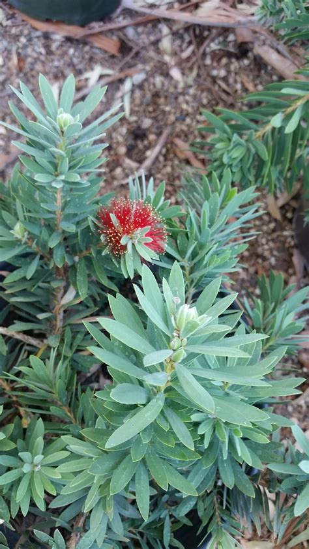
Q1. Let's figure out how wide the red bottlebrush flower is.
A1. 5.7 centimeters

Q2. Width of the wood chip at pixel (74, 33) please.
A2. 1.7 centimeters

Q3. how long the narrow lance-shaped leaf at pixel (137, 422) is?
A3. 5.0 centimeters

